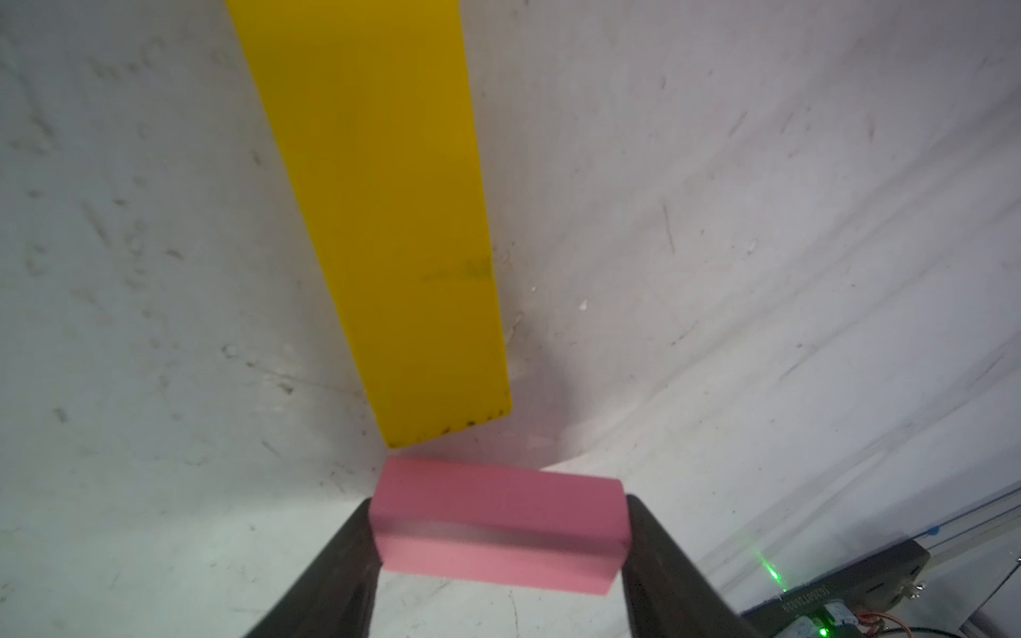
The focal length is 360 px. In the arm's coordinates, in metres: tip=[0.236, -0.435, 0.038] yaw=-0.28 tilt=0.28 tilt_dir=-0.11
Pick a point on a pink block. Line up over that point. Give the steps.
Pink block: pixel (498, 525)
Spot straight below the gripper: (502, 517)
Gap right in the image: about -0.004 m
Gap up in the image: about 0.010 m (measured in the arm's xy plane; from this camera angle, the point appears below the landing spot)
Image right, in the arm's axes = (cos(yaw), sin(yaw)) = (cos(-0.28), sin(-0.28)) = (0.961, -0.276)
Image up, in the arm's axes = (-sin(yaw), cos(yaw)) = (0.276, 0.961)
Move = gap right * image right + gap up * image up = -0.004 * (0.961, -0.276) + 0.010 * (0.276, 0.961) = (-0.001, 0.011) m
Goal = tip + move = (0.236, -0.435) + (-0.001, 0.011) = (0.235, -0.424) m
Distance to move = sqrt((-0.001)^2 + 0.011^2) = 0.011 m
Already lined up (within 0.02 m)? 0.011 < 0.02, so yes
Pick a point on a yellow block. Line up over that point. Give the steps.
Yellow block: pixel (387, 221)
Spot straight below the gripper: (502, 517)
Gap right in the image: about -0.020 m
Gap up in the image: about 0.074 m
Image right, in the arm's axes = (cos(yaw), sin(yaw)) = (cos(-0.28), sin(-0.28)) = (0.961, -0.276)
Image up, in the arm's axes = (-sin(yaw), cos(yaw)) = (0.276, 0.961)
Move = gap right * image right + gap up * image up = -0.020 * (0.961, -0.276) + 0.074 * (0.276, 0.961) = (0.001, 0.077) m
Goal = tip + move = (0.236, -0.435) + (0.001, 0.077) = (0.237, -0.358) m
Distance to move = sqrt(0.001^2 + 0.077^2) = 0.077 m
Already lined up (within 0.02 m)? 0.077 >= 0.02, so no
